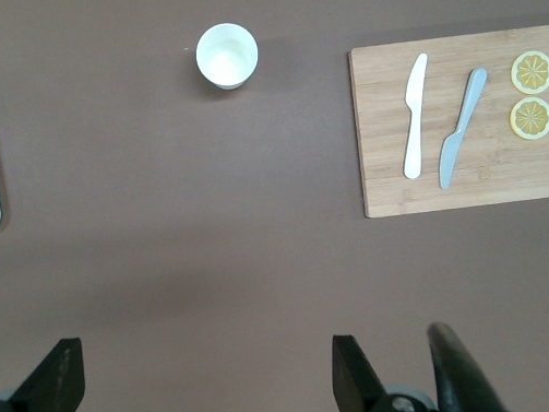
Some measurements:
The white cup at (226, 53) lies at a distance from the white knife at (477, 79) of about 0.35 m.
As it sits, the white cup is 0.06 m tall.
